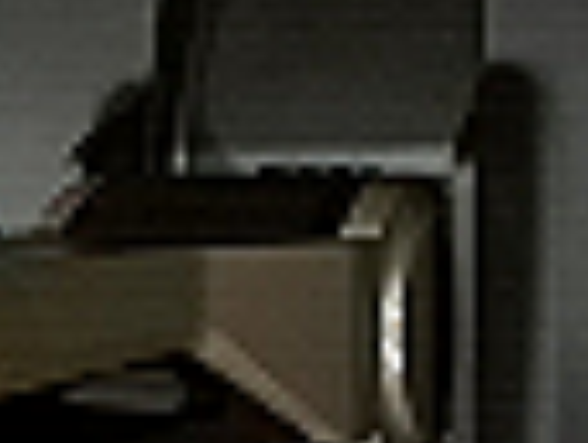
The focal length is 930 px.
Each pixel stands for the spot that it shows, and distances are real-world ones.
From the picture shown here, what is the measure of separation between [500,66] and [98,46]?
23.9 centimetres

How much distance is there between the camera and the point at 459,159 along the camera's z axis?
1.284ft

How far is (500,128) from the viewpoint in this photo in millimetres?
418

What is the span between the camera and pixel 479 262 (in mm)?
405

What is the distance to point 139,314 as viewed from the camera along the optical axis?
256 millimetres

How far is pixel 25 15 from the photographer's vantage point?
22.60 inches

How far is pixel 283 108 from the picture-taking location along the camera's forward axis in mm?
508

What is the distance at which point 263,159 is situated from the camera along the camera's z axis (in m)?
0.508

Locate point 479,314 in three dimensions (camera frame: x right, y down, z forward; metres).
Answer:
(0.081, 0.040, 0.402)

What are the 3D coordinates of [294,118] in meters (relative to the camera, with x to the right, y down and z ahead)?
(0.001, -0.056, 0.504)

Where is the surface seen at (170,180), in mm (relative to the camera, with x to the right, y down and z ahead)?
(-50, -18, 404)

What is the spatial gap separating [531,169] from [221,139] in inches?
7.36

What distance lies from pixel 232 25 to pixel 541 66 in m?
0.197

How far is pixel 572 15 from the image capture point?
41.0 cm

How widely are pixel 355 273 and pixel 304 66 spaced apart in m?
0.190

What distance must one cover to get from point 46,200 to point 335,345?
0.850 ft

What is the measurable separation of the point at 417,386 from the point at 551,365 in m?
0.069

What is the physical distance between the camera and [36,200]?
0.549m
